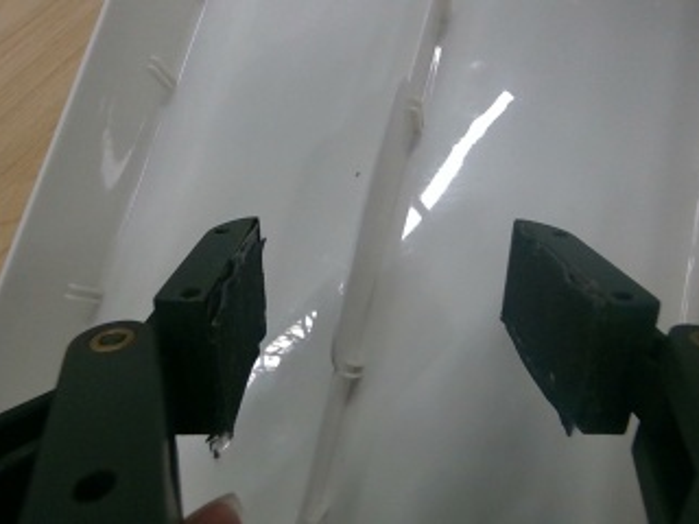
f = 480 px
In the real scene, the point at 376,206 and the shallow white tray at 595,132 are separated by 2.6 inches, point to point.
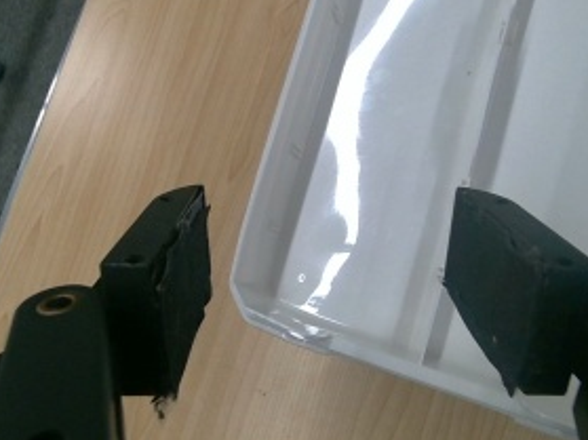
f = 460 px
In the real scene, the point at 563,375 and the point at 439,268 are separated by 4.6 inches, point to point.
